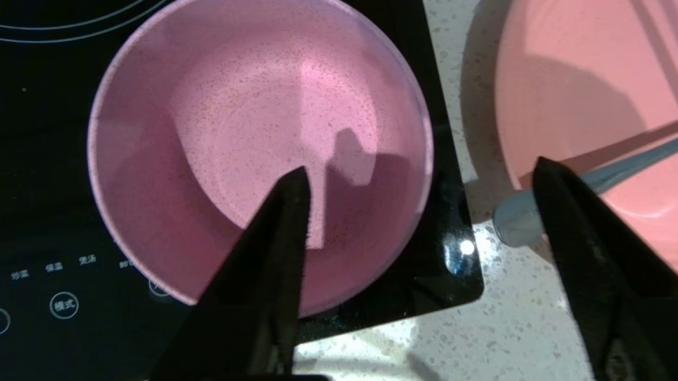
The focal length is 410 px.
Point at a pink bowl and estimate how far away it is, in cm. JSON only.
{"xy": [259, 85], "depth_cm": 18.7}
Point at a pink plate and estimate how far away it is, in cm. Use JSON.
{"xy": [606, 74], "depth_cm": 20.1}
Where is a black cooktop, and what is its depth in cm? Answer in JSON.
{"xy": [79, 321], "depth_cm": 19.2}
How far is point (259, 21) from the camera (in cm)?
16.2
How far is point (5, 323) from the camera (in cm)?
19.1
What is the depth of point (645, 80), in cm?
20.2
